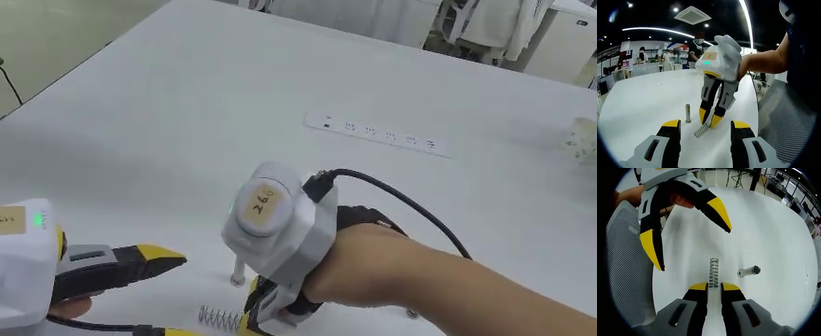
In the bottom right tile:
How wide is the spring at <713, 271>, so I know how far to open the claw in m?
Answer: Looks like 0.016 m.
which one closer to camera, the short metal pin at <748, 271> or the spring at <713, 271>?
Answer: the short metal pin
